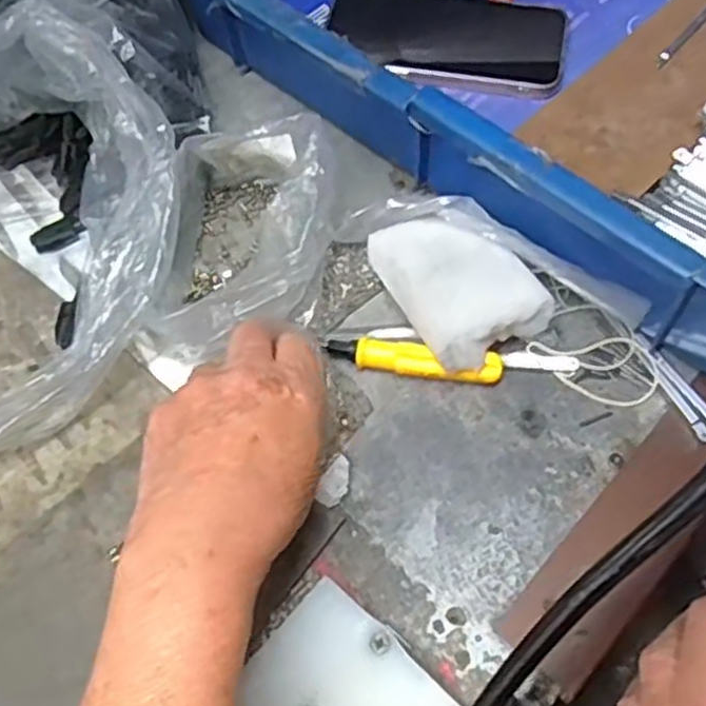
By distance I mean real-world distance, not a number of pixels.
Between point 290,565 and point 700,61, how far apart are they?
14.67 inches

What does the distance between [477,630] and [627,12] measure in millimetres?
387

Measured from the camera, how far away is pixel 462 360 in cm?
35.9

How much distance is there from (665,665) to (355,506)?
6.96 inches

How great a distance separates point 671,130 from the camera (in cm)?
43.3

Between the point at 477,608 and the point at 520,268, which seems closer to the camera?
the point at 477,608

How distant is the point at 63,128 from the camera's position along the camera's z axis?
444mm

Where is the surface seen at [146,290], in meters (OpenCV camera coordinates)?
(-0.094, -0.029, 0.359)

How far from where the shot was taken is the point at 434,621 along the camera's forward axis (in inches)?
13.02

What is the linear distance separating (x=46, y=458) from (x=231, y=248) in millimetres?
143

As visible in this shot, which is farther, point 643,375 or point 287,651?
point 643,375

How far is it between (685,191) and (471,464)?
0.179m

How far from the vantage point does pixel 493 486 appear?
0.358 metres

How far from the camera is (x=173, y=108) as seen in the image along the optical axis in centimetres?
41.8

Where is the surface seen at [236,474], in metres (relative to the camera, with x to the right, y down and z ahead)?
(-0.041, 0.043, 0.278)

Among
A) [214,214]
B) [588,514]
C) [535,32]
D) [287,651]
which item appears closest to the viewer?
[287,651]

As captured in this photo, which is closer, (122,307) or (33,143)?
(122,307)

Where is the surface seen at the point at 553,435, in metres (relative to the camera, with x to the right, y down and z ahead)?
(0.093, 0.038, 0.369)

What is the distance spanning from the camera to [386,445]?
370 millimetres

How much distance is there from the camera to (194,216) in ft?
1.372

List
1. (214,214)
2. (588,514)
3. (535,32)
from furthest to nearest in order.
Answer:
(535,32), (214,214), (588,514)

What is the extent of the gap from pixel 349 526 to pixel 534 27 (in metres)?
0.352

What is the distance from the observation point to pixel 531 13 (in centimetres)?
50.6
